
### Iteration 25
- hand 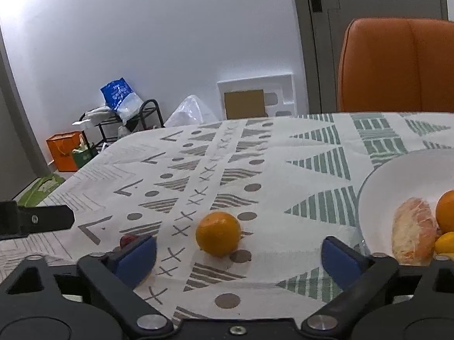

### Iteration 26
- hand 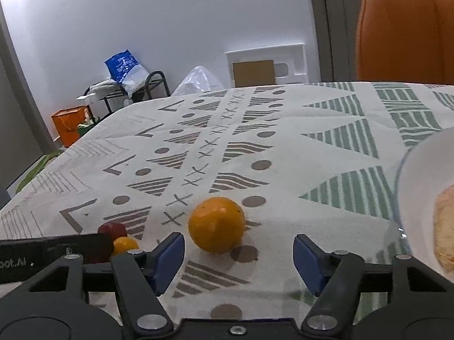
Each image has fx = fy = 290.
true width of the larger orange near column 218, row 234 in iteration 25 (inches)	1.5
